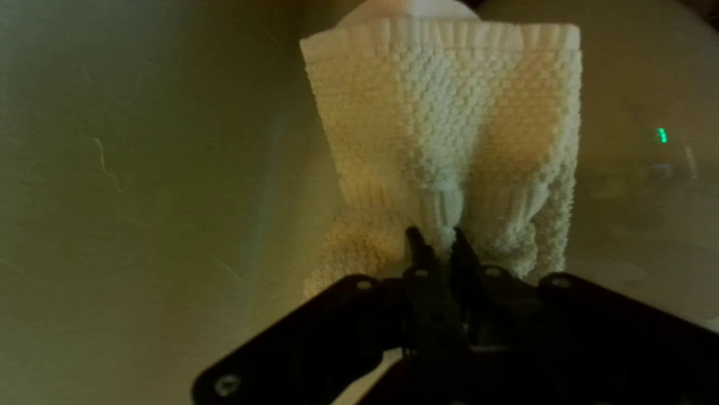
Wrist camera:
Q: Where along the depth axis is the towel at column 444, row 113, counting from the camera, in millimetres? Use a full sentence.
A: From the viewpoint of this photo, the towel at column 444, row 113 is 149 mm away.
Q: Which of the spot at pixel column 702, row 212 and the spot at pixel column 432, row 170 is at the greater distance from the camera? Use a full sentence.
A: From the camera's viewpoint, the farther of the spot at pixel column 702, row 212 and the spot at pixel column 432, row 170 is the spot at pixel column 702, row 212.
Q: Compute the norm of the vector from the spot at pixel column 410, row 44 to the towel at column 444, row 113. [millimetres] Use a full sentence.
A: The spot at pixel column 410, row 44 and the towel at column 444, row 113 sit about 27 mm from each other.
Q: Could you estimate how far the spot at pixel column 19, row 303 is from the camera, in millimetres? Use a full sentence.
A: From the lens, the spot at pixel column 19, row 303 is about 216 mm away.
Q: am i right that the spot at pixel column 126, row 348 is further from camera than the spot at pixel column 410, row 44
Reply YES or NO.
A: YES.
Q: Give me the range from the camera to the spot at pixel column 394, row 39. [millimetres] Use a full sentence.
A: The camera is separated from the spot at pixel column 394, row 39 by 138 mm.
